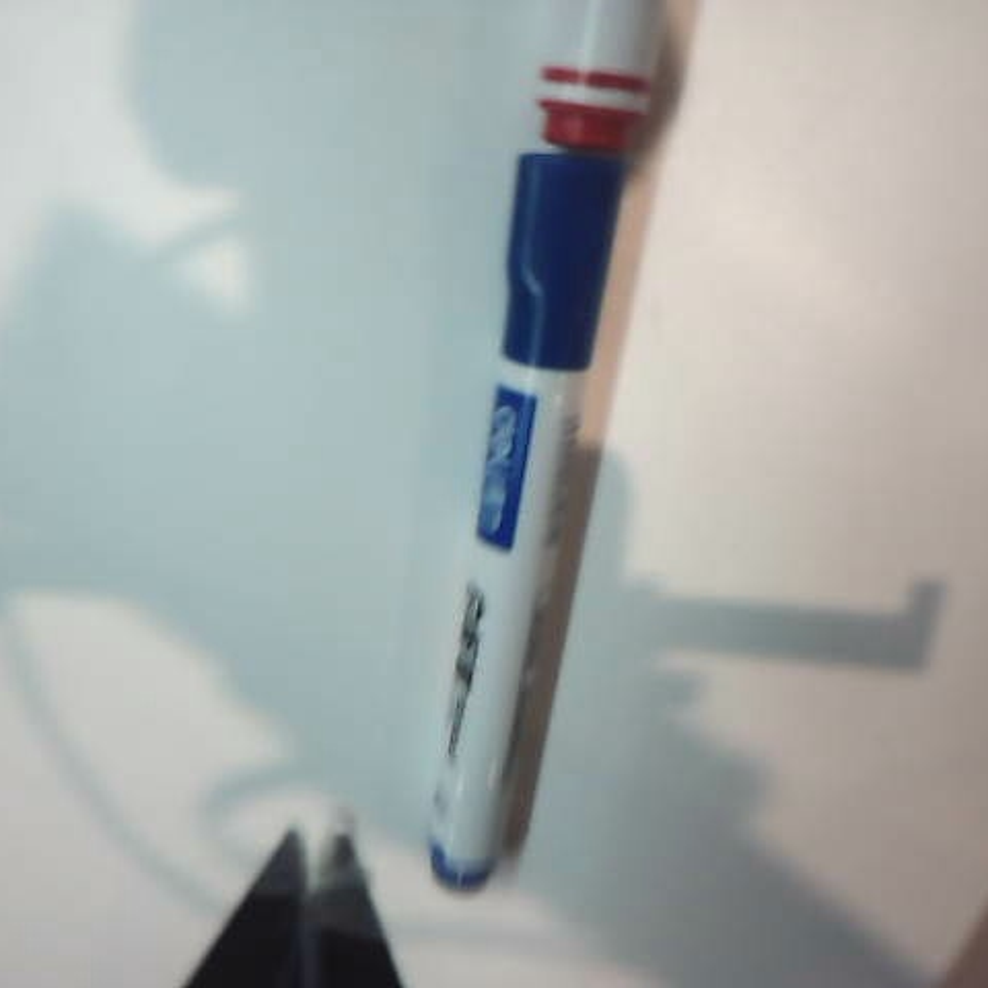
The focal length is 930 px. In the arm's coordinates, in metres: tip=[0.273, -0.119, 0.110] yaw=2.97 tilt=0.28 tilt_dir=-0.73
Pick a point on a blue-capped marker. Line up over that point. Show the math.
Blue-capped marker: at (521, 515)
Where the gripper would land: (460, 558)
Offset right in the picture ≈ 0.011 m
Offset up in the picture ≈ 0.012 m
Picture right, in the arm's axes = (cos(yaw), sin(yaw)) = (cos(2.97), sin(2.97)) = (-0.985, 0.171)
Picture up, in the arm's axes = (-sin(yaw), cos(yaw)) = (-0.171, -0.985)
Move = offset right * picture right + offset up * picture up = 0.011 * (-0.985, 0.171) + 0.012 * (-0.171, -0.985) = (-0.013, -0.010) m
Goal = tip + move = (0.273, -0.119) + (-0.013, -0.010) = (0.260, -0.129) m
Distance to move = sqrt((-0.013)^2 + (-0.010)^2) = 0.016 m
Lined up before the move (within 0.02 m)? 0.016 < 0.02, so yes
